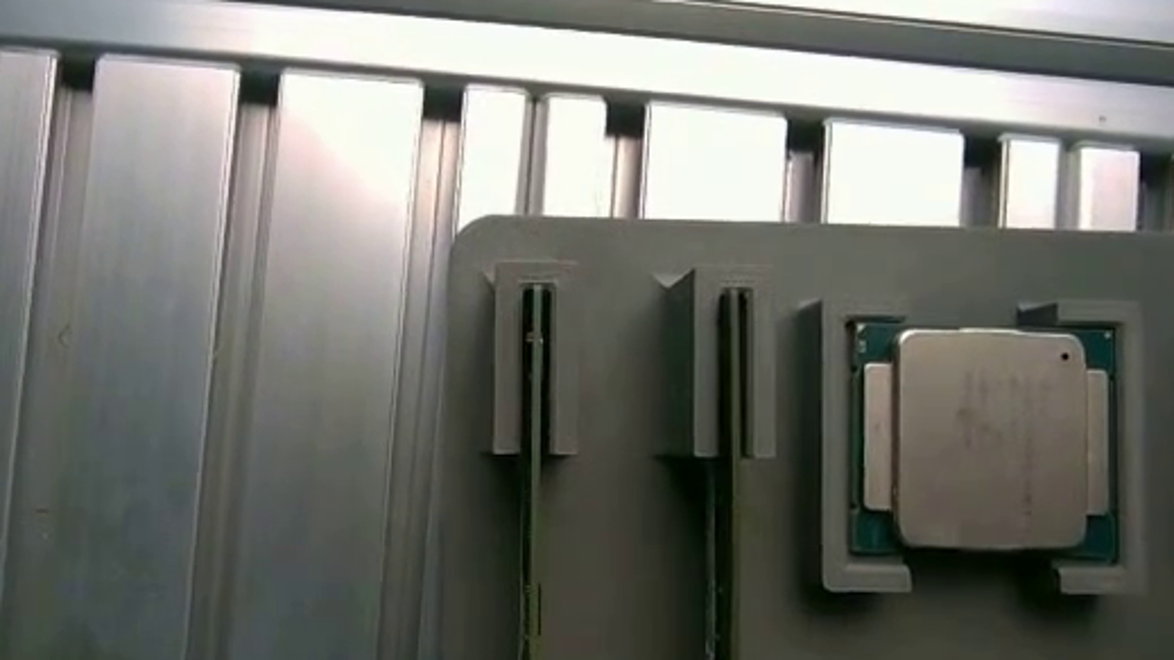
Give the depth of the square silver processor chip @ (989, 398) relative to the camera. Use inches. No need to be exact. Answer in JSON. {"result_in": 7}
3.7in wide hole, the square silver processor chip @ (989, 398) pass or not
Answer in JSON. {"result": true}
